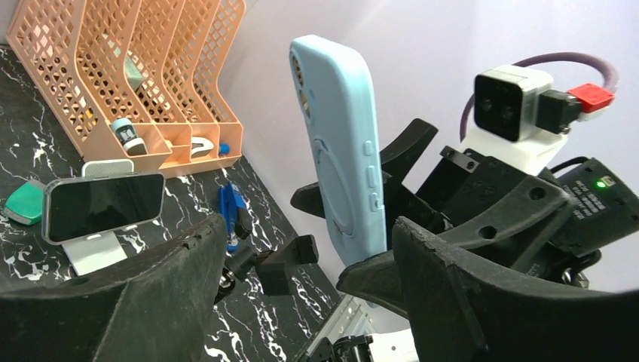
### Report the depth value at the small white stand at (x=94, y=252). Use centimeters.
Roughly 43.8 cm

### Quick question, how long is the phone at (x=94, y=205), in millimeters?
Roughly 149 mm

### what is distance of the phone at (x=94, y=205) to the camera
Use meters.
Roughly 0.386 m

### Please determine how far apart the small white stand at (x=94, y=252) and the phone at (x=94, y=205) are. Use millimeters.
Roughly 92 mm

